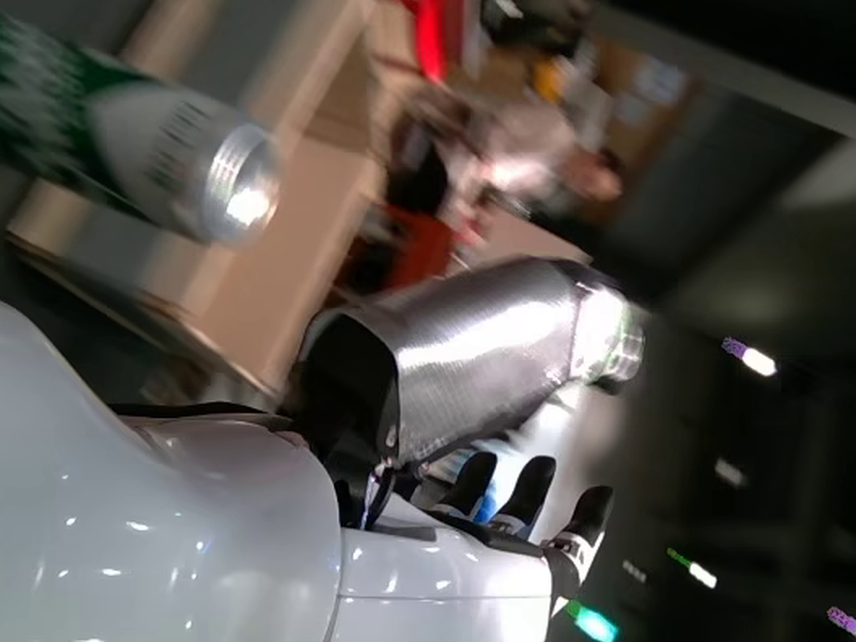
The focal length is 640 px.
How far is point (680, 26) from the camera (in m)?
3.140
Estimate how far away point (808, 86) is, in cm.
307.5
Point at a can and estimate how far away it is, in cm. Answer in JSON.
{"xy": [57, 111], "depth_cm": 20.8}
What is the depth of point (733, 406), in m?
5.140
